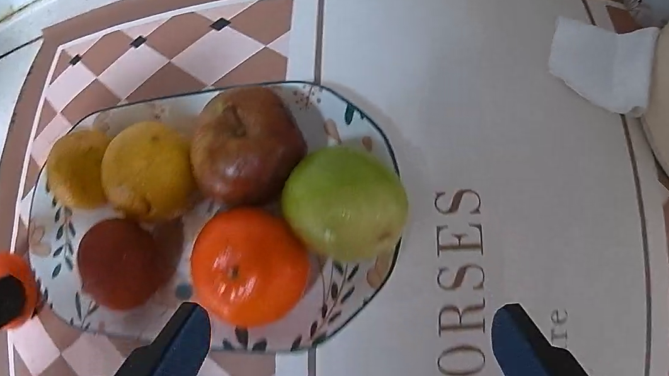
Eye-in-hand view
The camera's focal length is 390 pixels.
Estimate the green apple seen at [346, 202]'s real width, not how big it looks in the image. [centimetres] ~6 centimetres
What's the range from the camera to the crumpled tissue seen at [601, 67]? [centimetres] ~23 centimetres
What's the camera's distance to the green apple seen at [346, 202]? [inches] ~7 inches
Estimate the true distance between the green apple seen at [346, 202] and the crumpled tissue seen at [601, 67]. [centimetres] ~22 centimetres
